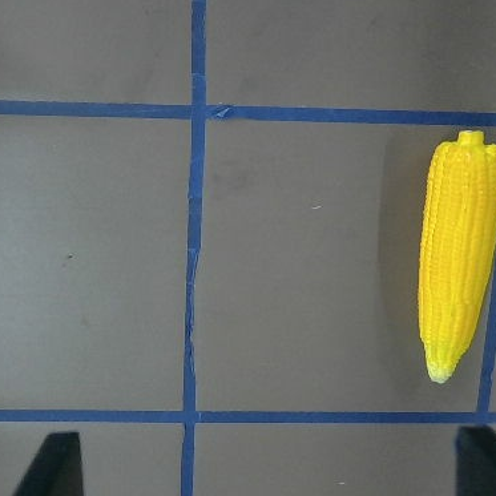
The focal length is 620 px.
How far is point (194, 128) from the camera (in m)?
0.449
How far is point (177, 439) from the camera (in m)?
0.498
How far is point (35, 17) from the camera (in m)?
0.428
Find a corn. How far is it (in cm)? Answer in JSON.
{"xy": [466, 169], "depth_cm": 41.5}
